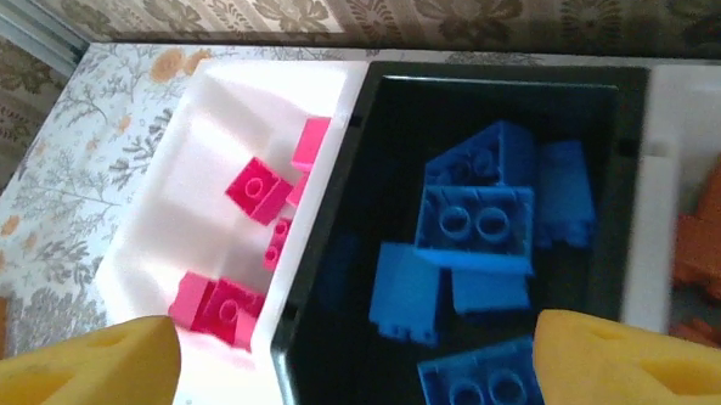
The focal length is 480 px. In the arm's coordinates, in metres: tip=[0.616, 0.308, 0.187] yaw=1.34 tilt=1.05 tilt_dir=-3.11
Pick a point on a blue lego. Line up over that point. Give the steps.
Blue lego: at (484, 397)
Spot straight below the gripper: (479, 388)
Error right in the image ≈ 0.001 m
Error up in the image ≈ -0.003 m
Image right, in the arm's axes = (cos(yaw), sin(yaw)) = (cos(1.34), sin(1.34)) = (0.229, 0.973)
Image up, in the arm's axes = (-sin(yaw), cos(yaw)) = (-0.973, 0.229)
Move = error right × image right + error up × image up = 0.001 × (0.229, 0.973) + (-0.003) × (-0.973, 0.229) = (0.003, 0.000) m
New position = tip + move = (0.616, 0.308) + (0.003, 0.000) = (0.619, 0.308) m
Length of the move = √(0.003² + 0.000²) = 0.003 m
Already lined up (within 0.02 m)? 0.003 < 0.02, so yes
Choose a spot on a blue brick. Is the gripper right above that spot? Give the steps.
Blue brick: at (476, 229)
Spot straight below the gripper: (479, 388)
Error right in the image ≈ 0.009 m
Error up in the image ≈ 0.061 m
Image right, in the arm's axes = (cos(yaw), sin(yaw)) = (cos(1.34), sin(1.34)) = (0.229, 0.973)
Image up, in the arm's axes = (-sin(yaw), cos(yaw)) = (-0.973, 0.229)
Move = error right × image right + error up × image up = 0.009 × (0.229, 0.973) + 0.061 × (-0.973, 0.229) = (-0.057, 0.023) m
New position = tip + move = (0.616, 0.308) + (-0.057, 0.023) = (0.559, 0.331) m
Length of the move = √((-0.057)² + 0.023²) = 0.061 m
Lined up (within 0.02 m)? 0.061 ≥ 0.02, so no
